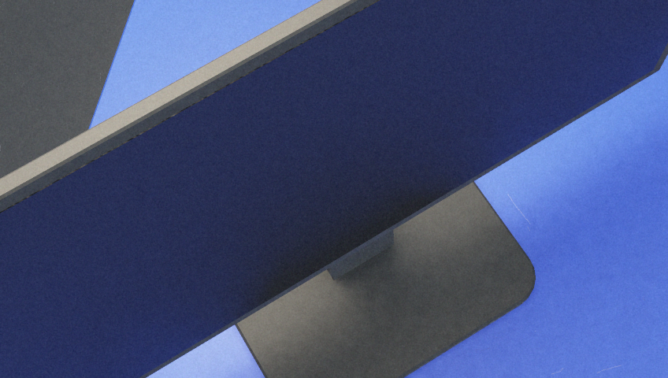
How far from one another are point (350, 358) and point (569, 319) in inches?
6.66

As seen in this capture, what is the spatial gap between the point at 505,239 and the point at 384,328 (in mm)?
118

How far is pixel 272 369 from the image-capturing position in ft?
2.316

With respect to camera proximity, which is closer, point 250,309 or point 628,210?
point 250,309

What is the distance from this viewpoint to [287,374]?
704 mm

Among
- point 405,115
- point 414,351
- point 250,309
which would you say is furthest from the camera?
point 414,351

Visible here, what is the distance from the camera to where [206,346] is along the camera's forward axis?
72.6 centimetres

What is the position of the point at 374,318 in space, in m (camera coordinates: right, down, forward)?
(0.031, 0.098, 0.715)

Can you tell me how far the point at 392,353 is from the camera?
704mm

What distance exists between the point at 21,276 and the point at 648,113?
1.779 feet

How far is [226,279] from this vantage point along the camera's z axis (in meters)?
0.561

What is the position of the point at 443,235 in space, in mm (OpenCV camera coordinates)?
(85, 37, 734)

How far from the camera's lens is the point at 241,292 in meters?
0.596

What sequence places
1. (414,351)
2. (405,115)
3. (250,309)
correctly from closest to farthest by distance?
1. (405,115)
2. (250,309)
3. (414,351)

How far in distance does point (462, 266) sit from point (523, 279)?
0.047m

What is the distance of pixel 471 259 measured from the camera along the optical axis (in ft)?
2.381

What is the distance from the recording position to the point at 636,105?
773mm

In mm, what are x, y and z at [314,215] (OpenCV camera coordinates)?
(-11, 15, 550)

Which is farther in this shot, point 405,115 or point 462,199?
point 462,199

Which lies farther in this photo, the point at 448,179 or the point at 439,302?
the point at 439,302

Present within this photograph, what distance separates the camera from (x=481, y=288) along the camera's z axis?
717 millimetres

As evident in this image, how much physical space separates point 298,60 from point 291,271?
255 millimetres

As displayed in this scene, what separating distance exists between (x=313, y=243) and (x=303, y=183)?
0.100 metres
